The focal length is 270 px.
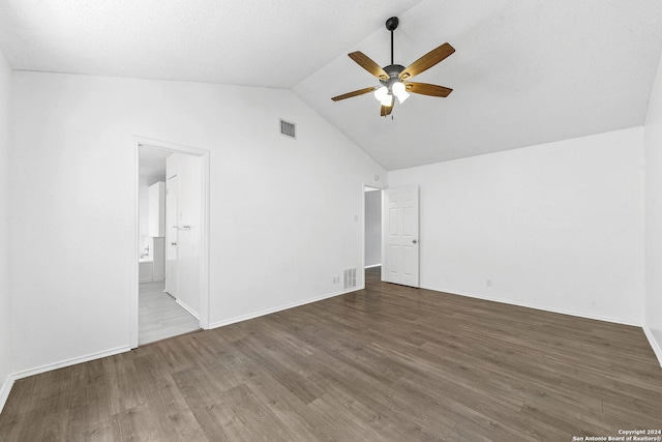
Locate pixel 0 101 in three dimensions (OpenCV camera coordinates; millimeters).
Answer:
(-2402, -865, 1941)

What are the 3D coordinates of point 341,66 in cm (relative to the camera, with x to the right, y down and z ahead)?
(14, -200, 346)

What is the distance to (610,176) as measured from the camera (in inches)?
141

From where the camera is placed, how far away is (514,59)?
286cm

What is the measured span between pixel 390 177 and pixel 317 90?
9.04 ft

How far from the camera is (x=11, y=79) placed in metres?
2.21

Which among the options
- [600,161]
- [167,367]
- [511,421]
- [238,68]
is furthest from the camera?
[600,161]

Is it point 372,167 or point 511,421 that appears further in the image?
point 372,167

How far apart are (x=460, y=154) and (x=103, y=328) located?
219 inches

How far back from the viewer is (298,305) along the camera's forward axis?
4.21 meters

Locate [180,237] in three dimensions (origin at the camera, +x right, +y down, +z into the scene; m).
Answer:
(-2.37, 0.26, 4.21)

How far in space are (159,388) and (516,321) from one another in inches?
162

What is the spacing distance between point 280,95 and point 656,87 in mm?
4313

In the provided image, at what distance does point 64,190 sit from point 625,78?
18.7 ft

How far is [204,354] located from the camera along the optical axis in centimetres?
268

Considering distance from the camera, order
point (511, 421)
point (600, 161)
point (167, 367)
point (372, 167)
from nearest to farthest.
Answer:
1. point (511, 421)
2. point (167, 367)
3. point (600, 161)
4. point (372, 167)

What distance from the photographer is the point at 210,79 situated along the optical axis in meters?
3.20

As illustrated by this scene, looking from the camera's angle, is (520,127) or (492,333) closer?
(492,333)

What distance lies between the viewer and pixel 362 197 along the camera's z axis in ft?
17.8

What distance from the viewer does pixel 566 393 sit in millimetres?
2033

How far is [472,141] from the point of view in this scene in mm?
4387

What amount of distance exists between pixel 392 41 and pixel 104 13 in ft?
7.75

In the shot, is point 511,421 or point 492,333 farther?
point 492,333
